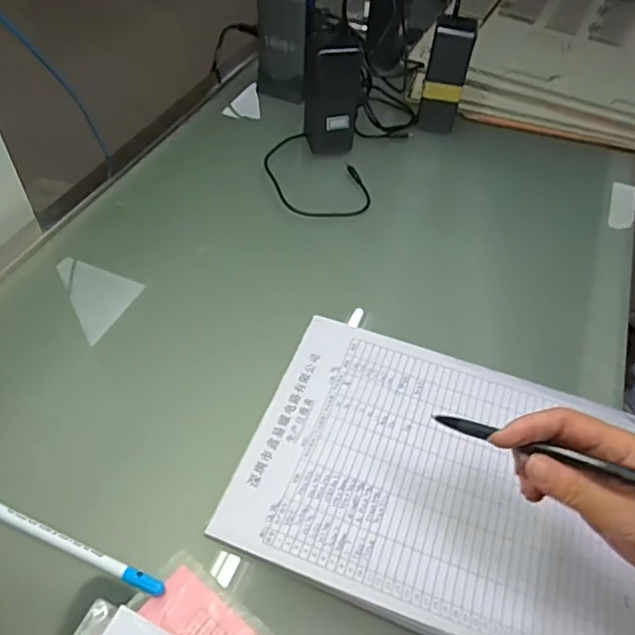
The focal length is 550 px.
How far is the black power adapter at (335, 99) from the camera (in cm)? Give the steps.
Edge pixels: (335, 28), (330, 155)
Real size ~ 14.9 cm
Apparent size = sqrt((335 - 330)**2 + (155 - 28)**2) = 127 px
Distance from the camera = focal length * real size / apparent size = 550 * 14.9 / 127 = 64.5 cm
